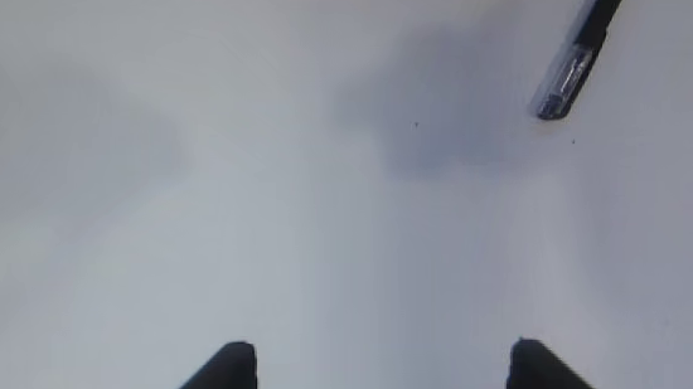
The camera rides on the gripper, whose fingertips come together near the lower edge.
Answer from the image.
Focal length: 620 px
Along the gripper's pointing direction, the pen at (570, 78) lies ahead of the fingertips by 8 in.
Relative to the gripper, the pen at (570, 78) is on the right.
